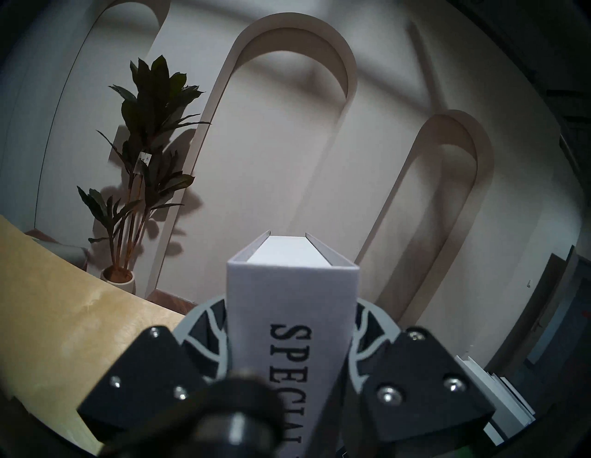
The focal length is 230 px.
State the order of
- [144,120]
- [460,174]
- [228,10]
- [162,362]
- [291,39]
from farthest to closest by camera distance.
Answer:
[460,174] > [291,39] > [228,10] > [144,120] > [162,362]

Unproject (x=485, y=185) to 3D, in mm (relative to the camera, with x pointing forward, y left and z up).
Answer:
(1565, -1553, 332)

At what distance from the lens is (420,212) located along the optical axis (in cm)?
173.2

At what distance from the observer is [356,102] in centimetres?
131.9

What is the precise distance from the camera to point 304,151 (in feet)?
5.091

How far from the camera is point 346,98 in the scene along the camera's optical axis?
1477 mm

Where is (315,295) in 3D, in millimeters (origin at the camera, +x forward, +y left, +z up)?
(76, -9, -23)

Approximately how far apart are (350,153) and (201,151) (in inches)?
39.45

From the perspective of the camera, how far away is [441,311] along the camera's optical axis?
1.744 metres

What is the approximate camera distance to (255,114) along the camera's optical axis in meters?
1.470

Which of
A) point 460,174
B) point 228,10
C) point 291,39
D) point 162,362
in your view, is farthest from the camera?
point 460,174

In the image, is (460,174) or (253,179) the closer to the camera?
(253,179)

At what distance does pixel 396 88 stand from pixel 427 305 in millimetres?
1641

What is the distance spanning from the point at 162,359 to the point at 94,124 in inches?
80.30

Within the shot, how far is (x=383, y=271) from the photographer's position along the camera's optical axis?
6.002 feet

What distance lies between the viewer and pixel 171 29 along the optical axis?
111.5 centimetres

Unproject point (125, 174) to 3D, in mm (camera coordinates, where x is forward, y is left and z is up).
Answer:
(1310, 1041, 335)

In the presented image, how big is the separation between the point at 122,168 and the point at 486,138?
8.458 feet

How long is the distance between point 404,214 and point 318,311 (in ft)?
6.182

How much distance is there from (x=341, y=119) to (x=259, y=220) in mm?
888

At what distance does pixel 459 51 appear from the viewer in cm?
126.0

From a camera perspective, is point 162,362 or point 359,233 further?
point 359,233
